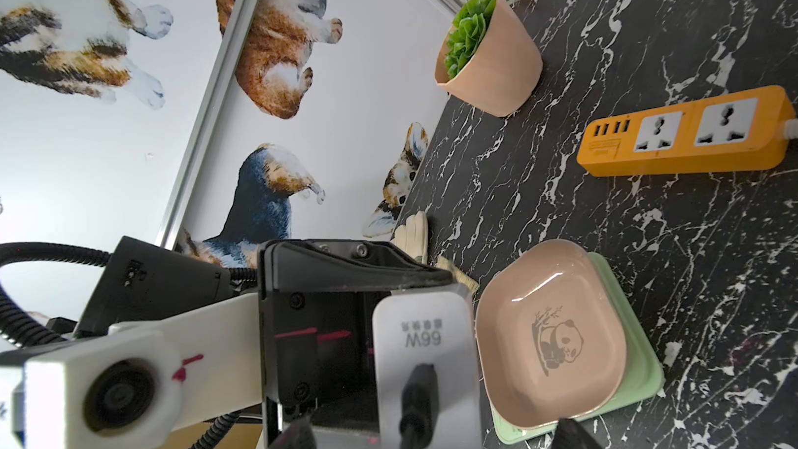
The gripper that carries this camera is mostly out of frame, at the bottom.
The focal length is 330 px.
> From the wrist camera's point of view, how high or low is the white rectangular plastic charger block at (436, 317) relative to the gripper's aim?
Approximately 3.2 centimeters up.
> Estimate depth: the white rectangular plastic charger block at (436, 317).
Its depth is about 9.0 centimeters.
